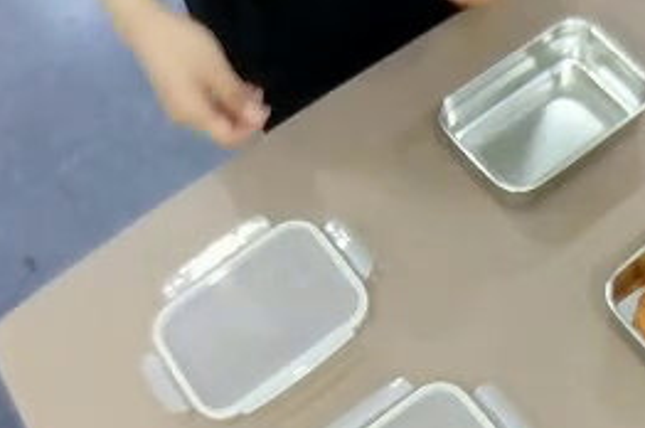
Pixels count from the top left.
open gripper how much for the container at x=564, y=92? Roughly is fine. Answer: Probably around 0.12 m.
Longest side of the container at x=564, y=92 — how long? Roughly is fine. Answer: Maybe 0.18 m.
